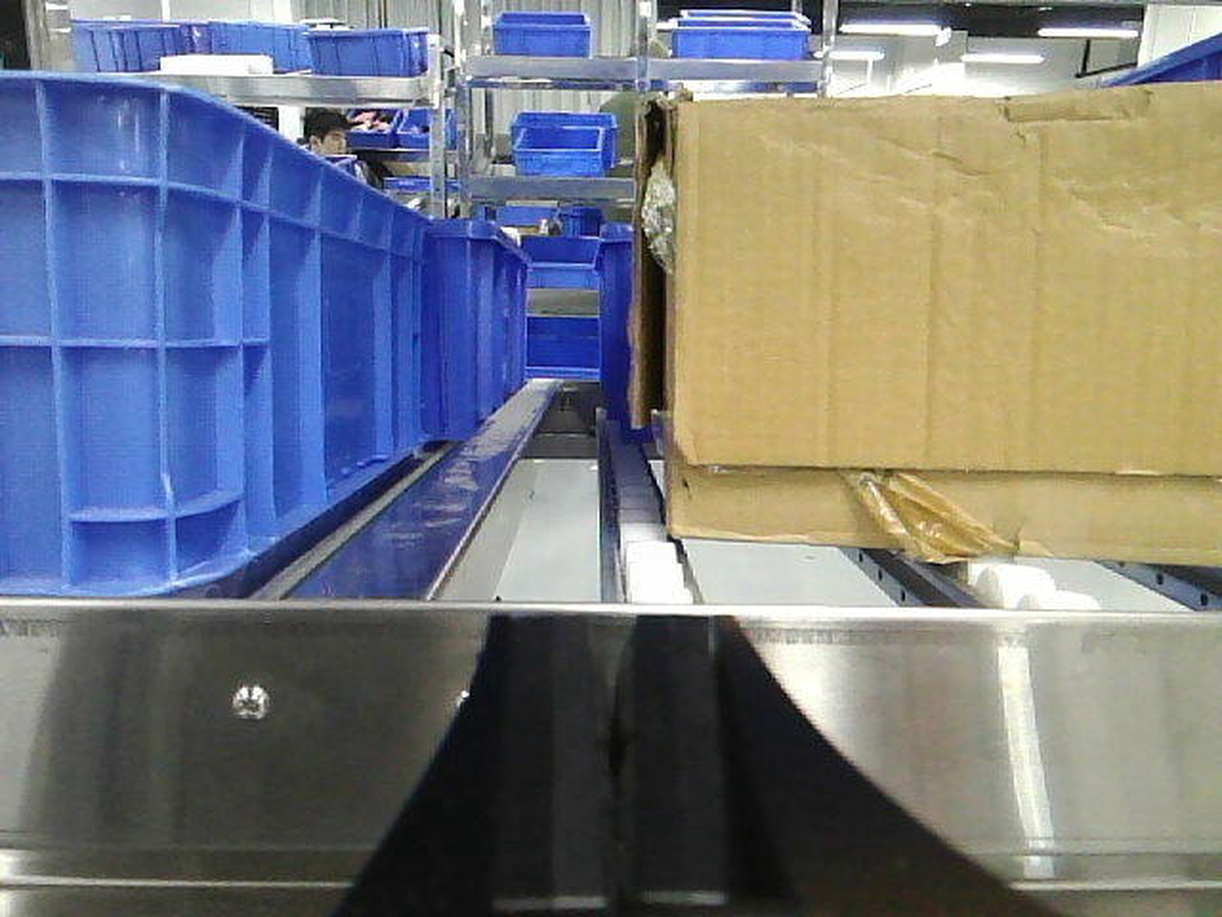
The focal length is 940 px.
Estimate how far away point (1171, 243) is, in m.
0.381
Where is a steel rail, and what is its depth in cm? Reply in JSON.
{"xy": [231, 725], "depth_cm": 24.3}
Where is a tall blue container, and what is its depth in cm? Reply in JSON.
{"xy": [191, 325], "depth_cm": 31.2}
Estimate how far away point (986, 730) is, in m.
0.254
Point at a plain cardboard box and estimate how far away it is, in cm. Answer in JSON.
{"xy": [934, 287], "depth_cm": 39.2}
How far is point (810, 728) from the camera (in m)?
0.088
